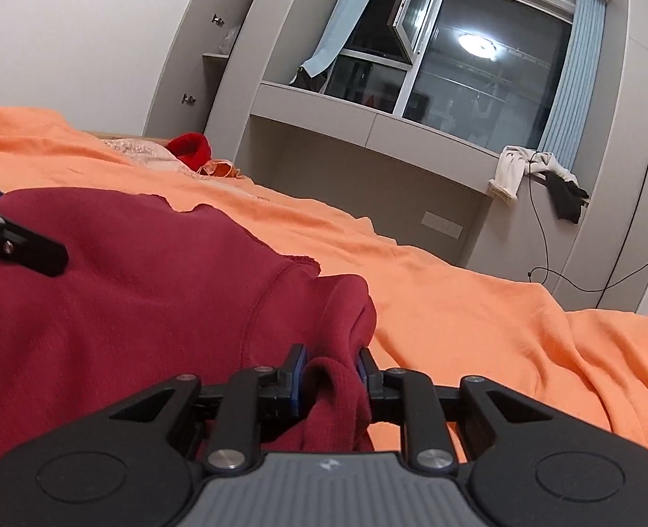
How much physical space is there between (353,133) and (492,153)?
0.69m

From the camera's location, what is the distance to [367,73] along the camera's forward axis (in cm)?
230.7

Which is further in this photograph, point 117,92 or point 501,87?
point 501,87

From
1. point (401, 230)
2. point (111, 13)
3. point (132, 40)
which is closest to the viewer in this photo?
point (111, 13)

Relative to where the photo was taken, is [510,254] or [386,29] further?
[386,29]

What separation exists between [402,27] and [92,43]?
1.68 meters

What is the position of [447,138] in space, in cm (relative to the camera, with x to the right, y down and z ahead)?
(58.3, -59.7, 154.4)

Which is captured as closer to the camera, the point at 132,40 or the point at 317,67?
the point at 132,40

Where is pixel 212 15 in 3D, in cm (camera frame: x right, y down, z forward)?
(-71.3, -158.0, 177.6)

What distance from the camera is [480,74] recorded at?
2.13m

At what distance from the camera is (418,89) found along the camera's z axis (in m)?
2.27

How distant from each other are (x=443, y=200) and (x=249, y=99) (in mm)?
1301

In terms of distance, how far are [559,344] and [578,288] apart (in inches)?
58.88

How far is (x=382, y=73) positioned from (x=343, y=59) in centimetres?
31.8

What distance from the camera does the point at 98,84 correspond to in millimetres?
1401

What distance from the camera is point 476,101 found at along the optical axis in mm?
2185

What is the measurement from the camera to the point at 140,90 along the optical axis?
65.29 inches

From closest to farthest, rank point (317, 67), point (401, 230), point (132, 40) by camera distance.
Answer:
point (132, 40) → point (317, 67) → point (401, 230)

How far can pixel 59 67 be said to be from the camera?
1.14 meters

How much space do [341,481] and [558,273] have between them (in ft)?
5.89

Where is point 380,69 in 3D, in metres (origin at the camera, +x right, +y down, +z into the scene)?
(0.396, -1.393, 2.264)

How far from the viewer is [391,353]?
0.27 m

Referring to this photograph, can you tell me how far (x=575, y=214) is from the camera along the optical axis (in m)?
1.36
